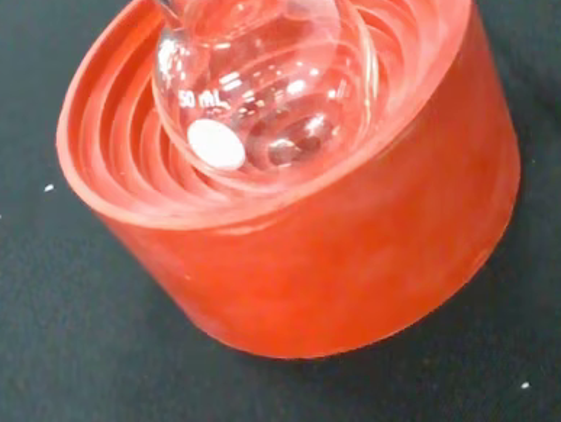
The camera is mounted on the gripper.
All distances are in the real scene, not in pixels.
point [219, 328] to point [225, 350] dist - 1cm
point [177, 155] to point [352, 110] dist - 5cm
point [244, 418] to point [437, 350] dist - 4cm
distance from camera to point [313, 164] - 18cm
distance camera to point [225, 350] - 21cm
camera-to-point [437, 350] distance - 18cm
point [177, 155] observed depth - 21cm
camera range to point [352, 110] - 18cm
